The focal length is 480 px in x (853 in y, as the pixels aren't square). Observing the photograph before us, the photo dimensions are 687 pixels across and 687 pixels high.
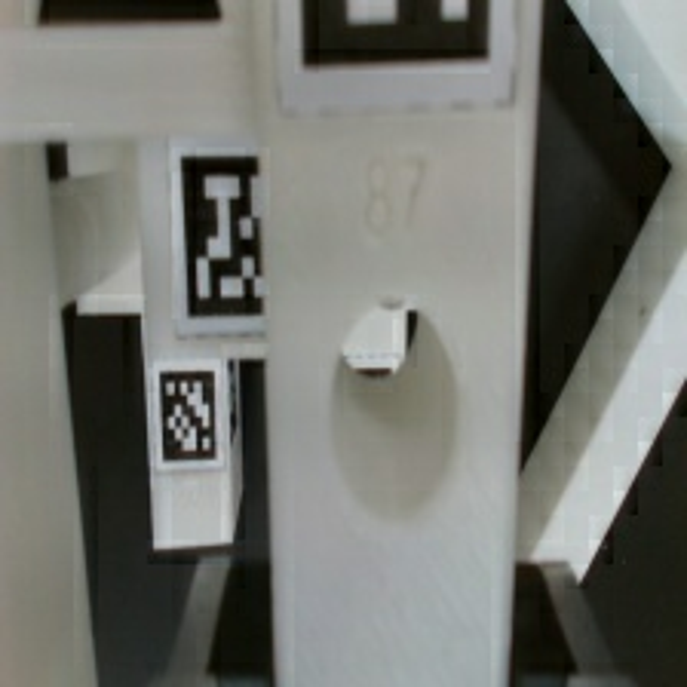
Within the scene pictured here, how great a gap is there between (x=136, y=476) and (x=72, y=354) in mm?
41

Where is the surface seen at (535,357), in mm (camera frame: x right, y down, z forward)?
(83, 5, 217)

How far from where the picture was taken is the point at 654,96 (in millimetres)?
190

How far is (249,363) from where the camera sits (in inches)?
8.51

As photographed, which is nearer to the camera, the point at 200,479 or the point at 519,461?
the point at 200,479

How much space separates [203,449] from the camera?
0.638ft

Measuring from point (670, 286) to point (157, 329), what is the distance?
182 mm

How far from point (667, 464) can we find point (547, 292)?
0.075m

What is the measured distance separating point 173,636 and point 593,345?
20.6 cm

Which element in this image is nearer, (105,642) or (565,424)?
(565,424)

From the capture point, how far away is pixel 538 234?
0.210 m

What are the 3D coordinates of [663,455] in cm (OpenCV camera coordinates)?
(14.6, 3.0, 22.4)

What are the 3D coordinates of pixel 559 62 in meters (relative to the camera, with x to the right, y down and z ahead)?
(0.088, -0.064, 0.202)

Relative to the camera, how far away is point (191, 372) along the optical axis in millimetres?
188

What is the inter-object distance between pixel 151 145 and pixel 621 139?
7.35 inches

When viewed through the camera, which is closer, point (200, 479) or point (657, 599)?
point (200, 479)

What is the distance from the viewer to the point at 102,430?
21.7cm

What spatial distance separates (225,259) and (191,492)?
9.4cm

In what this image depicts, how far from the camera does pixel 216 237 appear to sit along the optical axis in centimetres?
12.1

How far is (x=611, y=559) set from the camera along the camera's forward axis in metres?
0.230

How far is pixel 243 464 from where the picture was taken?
0.725 feet
